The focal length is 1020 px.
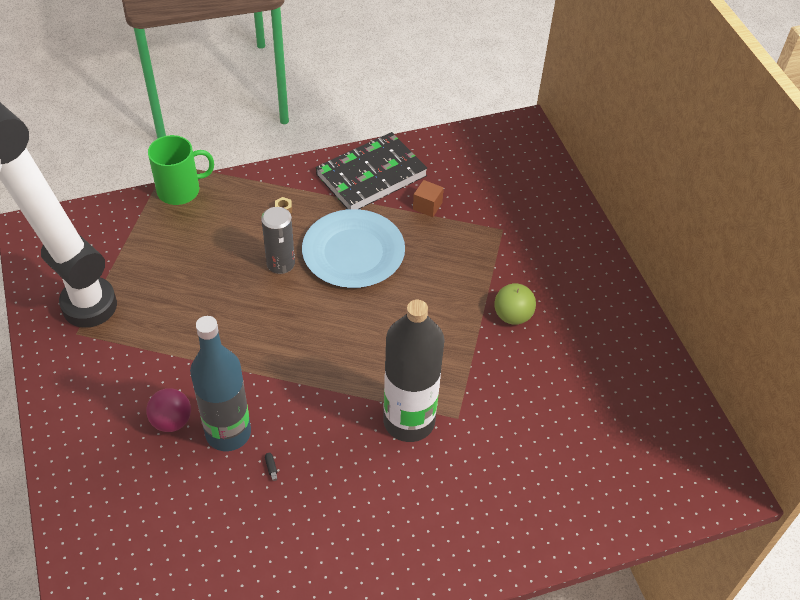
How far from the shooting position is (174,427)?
164.9 centimetres

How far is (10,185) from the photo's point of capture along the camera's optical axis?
1510mm

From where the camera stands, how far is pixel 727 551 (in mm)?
1847

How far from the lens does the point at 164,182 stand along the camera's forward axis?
1.948 metres

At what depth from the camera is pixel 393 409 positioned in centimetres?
162.6

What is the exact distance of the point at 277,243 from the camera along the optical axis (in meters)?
1.824

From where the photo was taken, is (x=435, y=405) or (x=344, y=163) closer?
(x=435, y=405)

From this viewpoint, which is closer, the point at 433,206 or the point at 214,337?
the point at 214,337

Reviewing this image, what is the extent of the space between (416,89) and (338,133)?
32.6cm

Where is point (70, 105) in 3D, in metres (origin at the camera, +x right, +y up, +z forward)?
(-1.039, 0.613, 3.207)

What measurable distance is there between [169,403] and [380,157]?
705 millimetres

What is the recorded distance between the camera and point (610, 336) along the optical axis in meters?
1.833

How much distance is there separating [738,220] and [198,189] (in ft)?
3.375

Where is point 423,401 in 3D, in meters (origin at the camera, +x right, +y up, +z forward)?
(0.037, -0.159, 1.593)

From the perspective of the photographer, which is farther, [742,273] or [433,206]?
[433,206]

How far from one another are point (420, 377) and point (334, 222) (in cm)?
53.0

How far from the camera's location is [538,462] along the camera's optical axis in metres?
1.672
